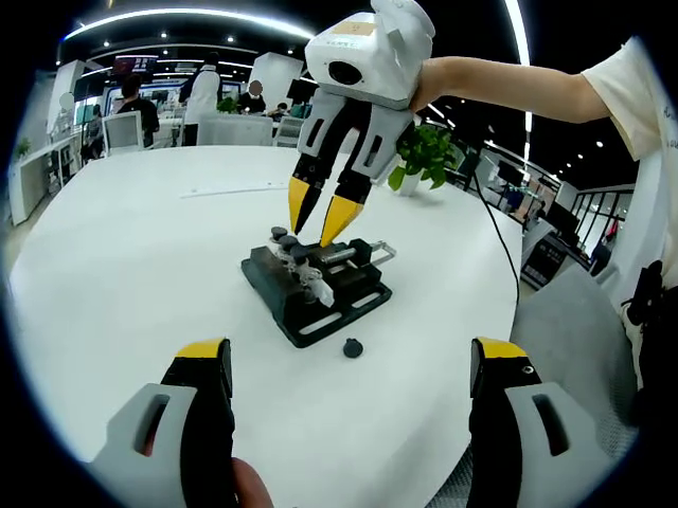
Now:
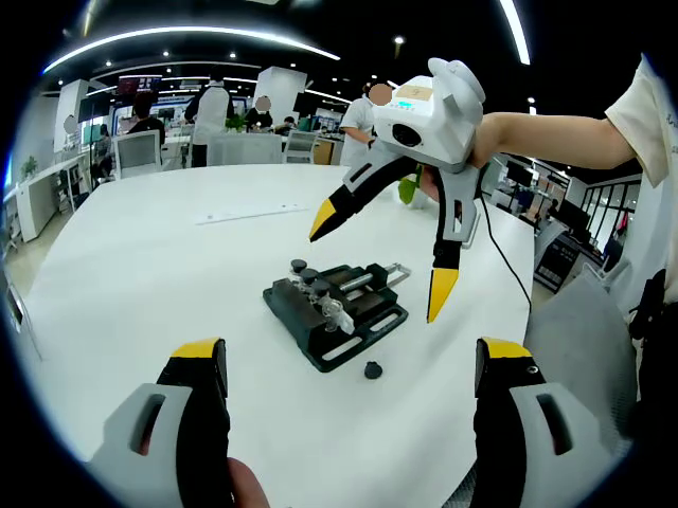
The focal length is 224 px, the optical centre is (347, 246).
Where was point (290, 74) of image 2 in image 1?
[287, 61]
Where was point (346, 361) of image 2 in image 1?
[325, 337]
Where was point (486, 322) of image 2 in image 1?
[473, 308]
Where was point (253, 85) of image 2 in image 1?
[249, 70]
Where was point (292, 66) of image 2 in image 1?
[289, 52]
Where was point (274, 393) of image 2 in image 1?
[245, 368]
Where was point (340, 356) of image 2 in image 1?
[318, 331]
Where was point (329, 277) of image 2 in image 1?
[312, 250]
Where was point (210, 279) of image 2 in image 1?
[188, 249]
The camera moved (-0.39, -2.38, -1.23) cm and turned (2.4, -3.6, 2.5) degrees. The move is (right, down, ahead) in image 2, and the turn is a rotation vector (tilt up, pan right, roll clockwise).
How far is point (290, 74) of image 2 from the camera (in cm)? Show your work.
Match in image 1: (287, 61)
Lens distortion: too large to triangulate
Estimated depth ≈ 377.9 cm
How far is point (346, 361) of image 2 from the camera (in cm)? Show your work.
Match in image 1: (325, 337)
Lens distortion: too large to triangulate
Estimated depth ≈ 21.9 cm
